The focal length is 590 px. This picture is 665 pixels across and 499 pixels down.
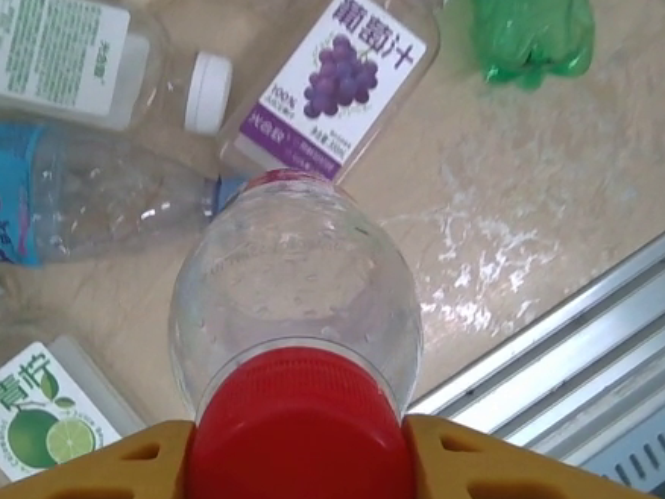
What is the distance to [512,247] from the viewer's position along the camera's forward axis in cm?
35.8

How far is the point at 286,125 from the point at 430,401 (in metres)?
0.181

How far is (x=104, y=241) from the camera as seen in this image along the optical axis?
0.930 feet

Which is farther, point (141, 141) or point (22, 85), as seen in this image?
point (141, 141)

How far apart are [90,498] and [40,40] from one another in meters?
0.257

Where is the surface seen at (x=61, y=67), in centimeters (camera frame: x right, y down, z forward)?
(-12.8, -8.6, 26.7)

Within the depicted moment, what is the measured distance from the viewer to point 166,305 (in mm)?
321

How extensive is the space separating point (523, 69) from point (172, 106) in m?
0.181

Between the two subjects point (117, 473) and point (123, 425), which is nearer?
point (117, 473)

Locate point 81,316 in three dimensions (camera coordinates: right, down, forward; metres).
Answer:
(-0.136, 0.036, 0.312)

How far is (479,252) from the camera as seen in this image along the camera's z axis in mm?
354

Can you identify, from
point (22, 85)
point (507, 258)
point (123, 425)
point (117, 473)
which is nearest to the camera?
point (117, 473)

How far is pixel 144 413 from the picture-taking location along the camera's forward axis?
322mm

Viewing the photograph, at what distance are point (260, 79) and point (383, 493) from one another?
0.251 metres

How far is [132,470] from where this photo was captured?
2.91 inches

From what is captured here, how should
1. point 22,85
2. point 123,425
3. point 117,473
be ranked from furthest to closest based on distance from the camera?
point 123,425
point 22,85
point 117,473

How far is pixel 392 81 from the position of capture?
298mm

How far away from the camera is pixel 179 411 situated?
32.5 centimetres

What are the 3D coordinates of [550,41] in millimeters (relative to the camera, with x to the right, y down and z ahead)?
(109, -104, 299)

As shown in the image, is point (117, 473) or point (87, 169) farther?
point (87, 169)

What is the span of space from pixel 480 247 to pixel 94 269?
21.9 cm

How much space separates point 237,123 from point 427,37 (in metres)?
0.106

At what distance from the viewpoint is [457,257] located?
1.154 feet
